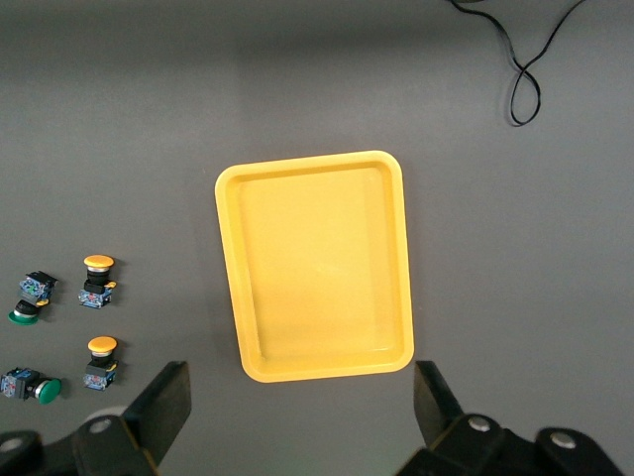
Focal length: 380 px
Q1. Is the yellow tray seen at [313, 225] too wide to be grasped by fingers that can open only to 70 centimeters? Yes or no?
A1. no

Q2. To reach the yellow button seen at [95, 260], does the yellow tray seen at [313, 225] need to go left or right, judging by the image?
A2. left

